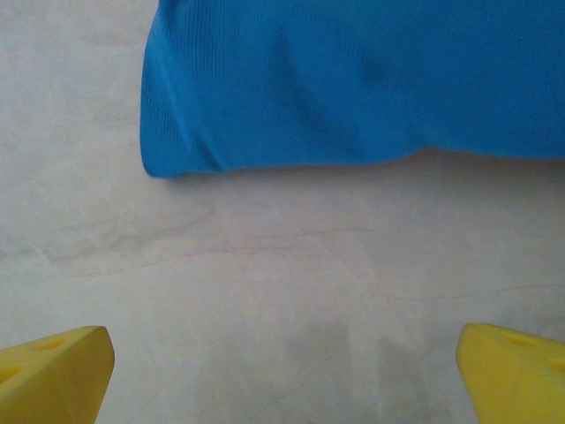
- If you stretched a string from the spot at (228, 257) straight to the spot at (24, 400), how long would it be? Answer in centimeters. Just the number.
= 11.1
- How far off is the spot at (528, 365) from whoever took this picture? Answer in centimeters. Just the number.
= 6.8
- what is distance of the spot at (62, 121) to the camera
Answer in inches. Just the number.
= 8.4
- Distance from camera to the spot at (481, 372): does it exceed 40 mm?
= yes
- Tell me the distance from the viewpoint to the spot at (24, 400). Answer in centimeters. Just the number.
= 6.4
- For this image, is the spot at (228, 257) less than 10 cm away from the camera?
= no
